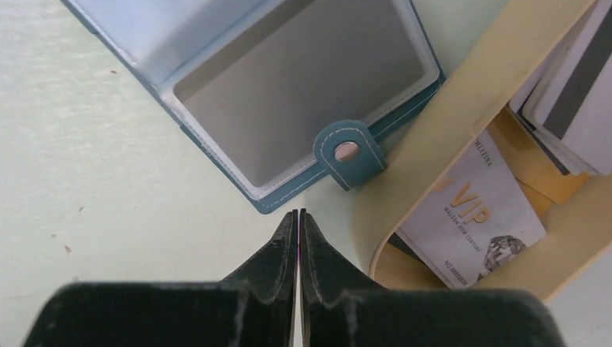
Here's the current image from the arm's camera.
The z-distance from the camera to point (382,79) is 142 mm.
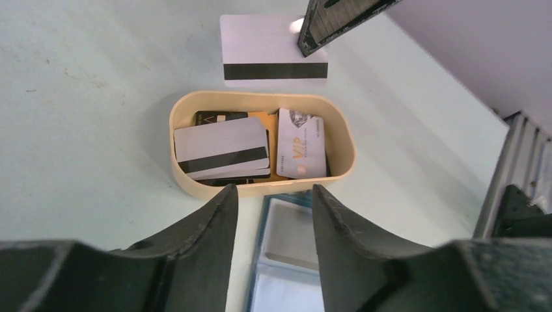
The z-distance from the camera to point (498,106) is 573 mm.
